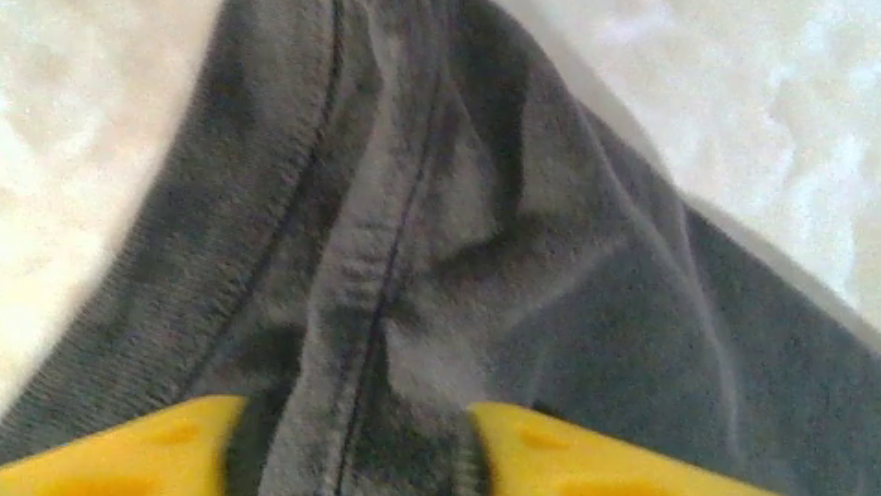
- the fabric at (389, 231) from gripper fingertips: 3.5 centimetres
